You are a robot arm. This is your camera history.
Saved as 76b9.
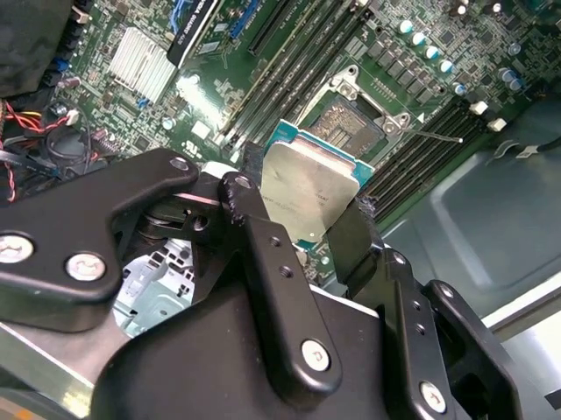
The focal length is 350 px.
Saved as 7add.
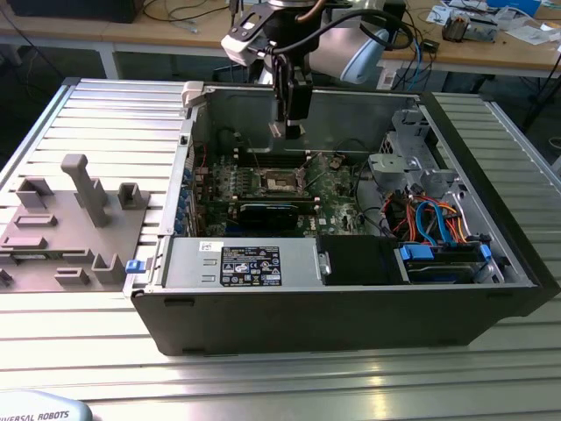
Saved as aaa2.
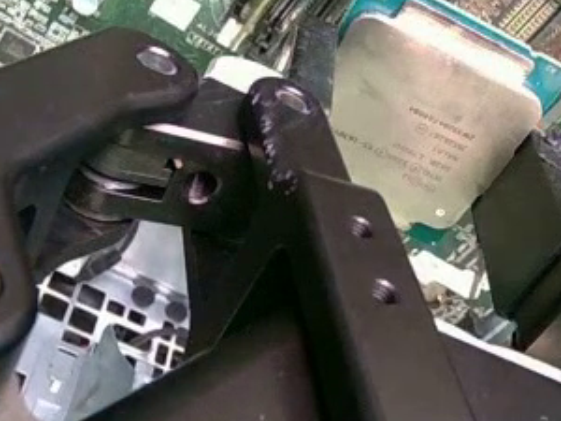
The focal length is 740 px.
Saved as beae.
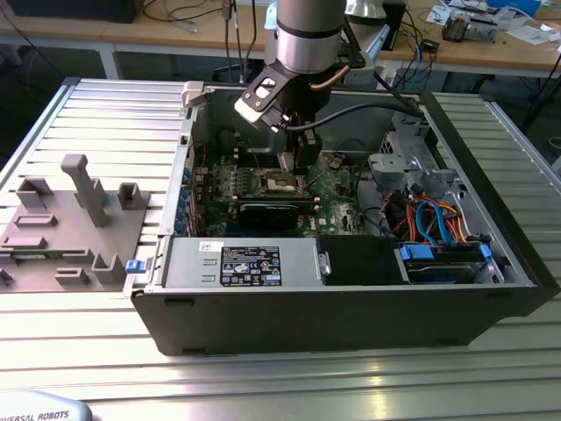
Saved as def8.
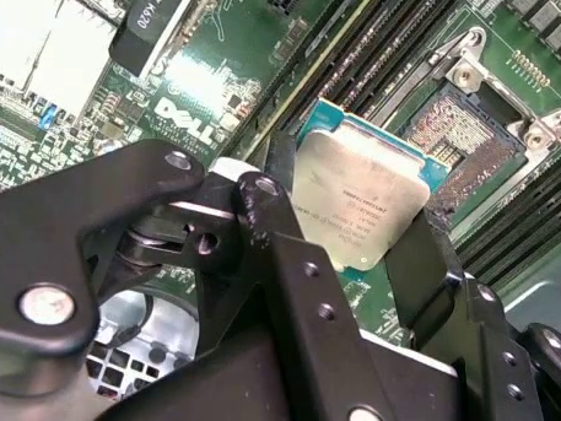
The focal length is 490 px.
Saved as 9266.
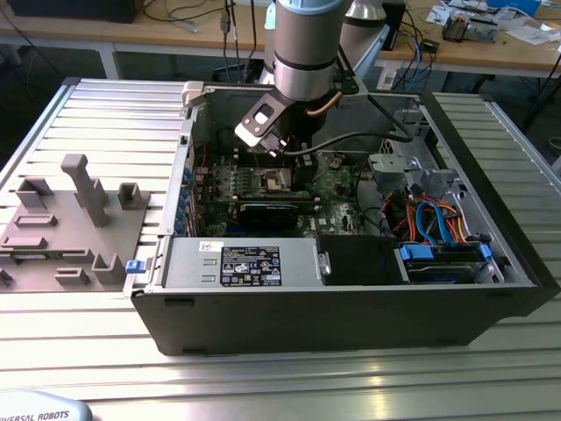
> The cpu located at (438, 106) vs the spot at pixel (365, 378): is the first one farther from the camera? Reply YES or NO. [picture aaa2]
YES
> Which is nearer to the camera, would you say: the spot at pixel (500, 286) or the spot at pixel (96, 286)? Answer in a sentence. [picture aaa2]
Checking the spot at pixel (500, 286) against the spot at pixel (96, 286), the one with less depth is the spot at pixel (500, 286).
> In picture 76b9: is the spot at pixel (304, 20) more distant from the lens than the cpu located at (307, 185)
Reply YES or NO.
YES
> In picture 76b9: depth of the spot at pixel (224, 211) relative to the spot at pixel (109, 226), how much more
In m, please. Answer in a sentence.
The camera's distance to the spot at pixel (224, 211) is greater than its distance to the spot at pixel (109, 226) by 0.034 meters.
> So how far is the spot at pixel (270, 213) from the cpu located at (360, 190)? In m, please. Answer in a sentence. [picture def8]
Between the spot at pixel (270, 213) and the cpu located at (360, 190), the distance is 0.049 meters.
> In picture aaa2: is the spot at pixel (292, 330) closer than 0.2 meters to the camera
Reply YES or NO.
YES
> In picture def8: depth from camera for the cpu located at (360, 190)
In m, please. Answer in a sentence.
From the look of it, the cpu located at (360, 190) is 0.143 meters from the camera.
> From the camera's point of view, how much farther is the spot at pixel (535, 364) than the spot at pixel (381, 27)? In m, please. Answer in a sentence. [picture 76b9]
The depth of the spot at pixel (535, 364) exceeds that of the spot at pixel (381, 27) by 0.067 meters.
